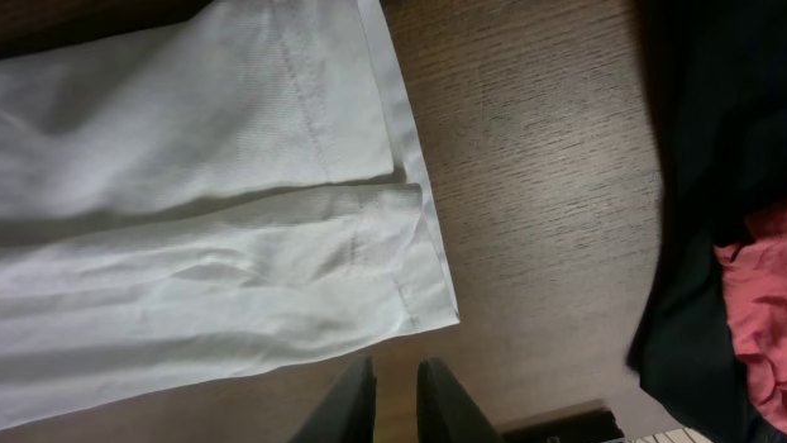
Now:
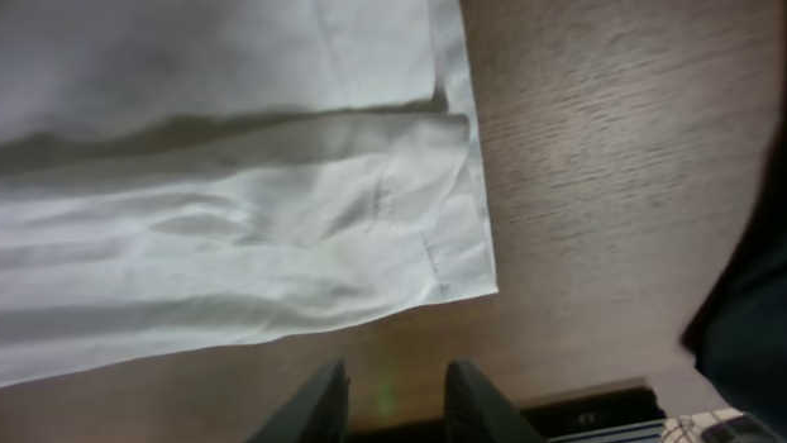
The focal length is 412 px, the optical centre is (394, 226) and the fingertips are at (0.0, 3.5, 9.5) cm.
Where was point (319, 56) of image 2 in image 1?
[308, 149]
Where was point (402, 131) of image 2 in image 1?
[371, 197]
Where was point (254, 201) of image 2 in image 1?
[257, 253]
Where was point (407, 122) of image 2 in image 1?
[374, 191]
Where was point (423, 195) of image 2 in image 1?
[390, 244]
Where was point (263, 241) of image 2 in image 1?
[263, 283]
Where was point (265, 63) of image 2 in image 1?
[268, 156]
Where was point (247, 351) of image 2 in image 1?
[243, 384]
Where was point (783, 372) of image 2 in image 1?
[712, 386]
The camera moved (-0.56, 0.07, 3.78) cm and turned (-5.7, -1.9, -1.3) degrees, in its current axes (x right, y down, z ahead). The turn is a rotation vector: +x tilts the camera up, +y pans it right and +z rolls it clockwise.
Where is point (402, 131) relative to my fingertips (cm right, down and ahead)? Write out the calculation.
Same point in image 1: (371, 197)
Lens distortion: small
Without the rotation = (371, 197) rotated by (5.7, 1.9, 1.3) degrees = (386, 155)
Parallax in y = 155 - 131 = 24 px
Pixels from centre = 155 - 226 = -71 px
Depth = (focal length * move down - pixels from centre * move ahead) / parallax = (412 * 0.07 - (-71) * 3.78) / 24 = (28.84 - (-268.38)) / 24 = 297.22 / 24 = 12.4 cm
Right of the camera = (x - centre x) * depth / focal length = (402 - 394) * 12.4 / 412 = 0.2 cm
Down from the camera = (y - centre y) * depth / focal length = (131 - 226) * 12.4 / 412 = -2.9 cm
From the fingertips = (right, down, depth) - fingertips = (0.2, -2.9, 12.4) - (0.0, 3.5, 9.5) = (0.2, -6.4, 2.9) cm
Would the fingertips close on that exact spot? no
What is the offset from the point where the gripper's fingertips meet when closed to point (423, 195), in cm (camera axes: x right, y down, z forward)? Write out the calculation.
Same point in image 1: (390, 244)
Lens distortion: small
Without the rotation = (390, 244) rotated by (5.7, 1.9, 1.3) degrees = (404, 203)
Parallax in x = 404 - 423 = -19 px
Pixels from centre = 404 - 394 = 10 px
Depth = (focal length * move right - pixels from centre * move ahead) / parallax = (412 * (-0.56) - 10 * 3.78) / (-19) = (-230.72 - 37.8) / (-19) = -268.52 / (-19) = 14.1 cm
Right of the camera = (x - centre x) * depth / focal length = (423 - 394) * 14.1 / 412 = 1.0 cm
Down from the camera = (y - centre y) * depth / focal length = (195 - 226) * 14.1 / 412 = -1.1 cm
From the fingertips = (right, down, depth) - fingertips = (1.0, -1.1, 14.1) - (0.0, 3.5, 9.5) = (1.0, -4.6, 4.6) cm
Would the fingertips close on that exact spot? no
